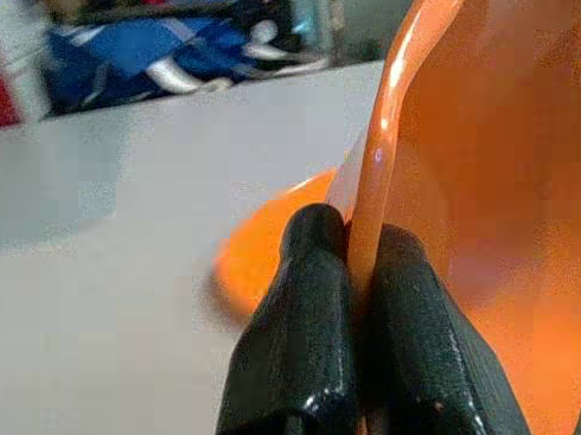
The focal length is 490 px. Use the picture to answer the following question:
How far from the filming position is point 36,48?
87.4 centimetres

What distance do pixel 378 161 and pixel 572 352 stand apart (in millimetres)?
159

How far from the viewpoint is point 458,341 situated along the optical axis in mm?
62

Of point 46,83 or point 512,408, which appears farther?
point 46,83

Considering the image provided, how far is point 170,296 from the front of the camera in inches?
13.55

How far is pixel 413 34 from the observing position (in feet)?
0.278

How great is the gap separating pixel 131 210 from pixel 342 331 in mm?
436

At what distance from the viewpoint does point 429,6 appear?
0.292ft

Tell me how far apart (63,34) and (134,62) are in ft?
0.431

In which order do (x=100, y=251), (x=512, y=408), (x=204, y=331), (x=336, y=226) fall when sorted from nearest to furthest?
(x=512, y=408) → (x=336, y=226) → (x=204, y=331) → (x=100, y=251)

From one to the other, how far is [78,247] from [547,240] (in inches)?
14.46

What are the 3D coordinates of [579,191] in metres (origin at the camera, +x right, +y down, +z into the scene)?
(0.118, -0.010, 0.190)

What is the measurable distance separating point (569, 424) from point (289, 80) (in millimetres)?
732

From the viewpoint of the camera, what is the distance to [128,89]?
2.855 feet

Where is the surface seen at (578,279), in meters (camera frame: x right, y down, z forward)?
(0.120, 0.026, 0.197)

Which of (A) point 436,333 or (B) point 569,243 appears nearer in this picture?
(A) point 436,333

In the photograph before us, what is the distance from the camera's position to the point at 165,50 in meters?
0.874

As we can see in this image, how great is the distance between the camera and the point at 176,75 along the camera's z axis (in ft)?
2.882

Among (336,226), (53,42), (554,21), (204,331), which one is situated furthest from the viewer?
(53,42)

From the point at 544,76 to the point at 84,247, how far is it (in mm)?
376

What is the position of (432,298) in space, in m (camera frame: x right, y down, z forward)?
(0.020, 0.011, 0.067)

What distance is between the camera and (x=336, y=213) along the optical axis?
8.9 cm

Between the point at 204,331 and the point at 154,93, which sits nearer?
the point at 204,331
